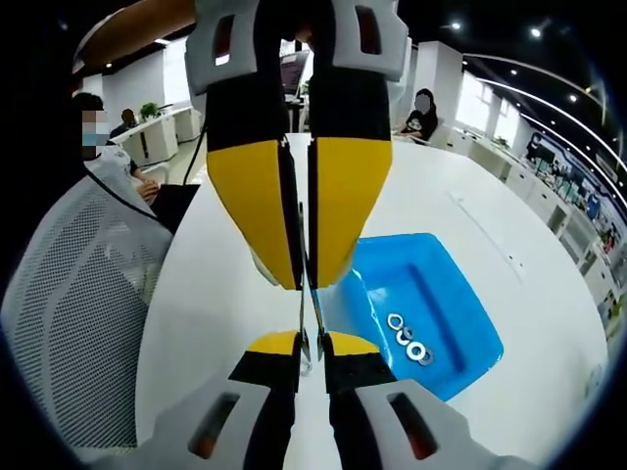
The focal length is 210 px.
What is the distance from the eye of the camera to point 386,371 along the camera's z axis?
6.5 centimetres

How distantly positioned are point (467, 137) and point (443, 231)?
313.0cm

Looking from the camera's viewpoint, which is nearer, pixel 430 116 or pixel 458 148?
pixel 430 116

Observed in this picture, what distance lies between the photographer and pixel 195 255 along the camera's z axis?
0.241 meters

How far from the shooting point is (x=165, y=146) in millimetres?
2369

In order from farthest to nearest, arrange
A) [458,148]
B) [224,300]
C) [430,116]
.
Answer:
[458,148]
[430,116]
[224,300]

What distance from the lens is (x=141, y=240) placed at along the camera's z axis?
214mm

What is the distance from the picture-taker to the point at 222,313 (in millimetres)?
187

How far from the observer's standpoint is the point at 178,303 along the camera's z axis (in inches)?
7.32

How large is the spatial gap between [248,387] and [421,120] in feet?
8.077

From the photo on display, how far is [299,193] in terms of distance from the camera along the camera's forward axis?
37.0cm

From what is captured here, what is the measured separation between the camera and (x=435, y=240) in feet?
0.702

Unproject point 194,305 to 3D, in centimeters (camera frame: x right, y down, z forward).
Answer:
(-13.0, 7.2, 18.7)

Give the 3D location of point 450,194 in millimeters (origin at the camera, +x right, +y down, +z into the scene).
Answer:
(342, -114, 437)

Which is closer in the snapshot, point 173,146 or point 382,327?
point 382,327

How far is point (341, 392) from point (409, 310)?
0.173 meters

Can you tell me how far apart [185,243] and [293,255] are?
26.1 centimetres

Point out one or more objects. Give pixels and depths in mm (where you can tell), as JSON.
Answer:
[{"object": "blue container", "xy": [436, 279], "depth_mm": 209}, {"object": "tweezers", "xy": [317, 310]}]
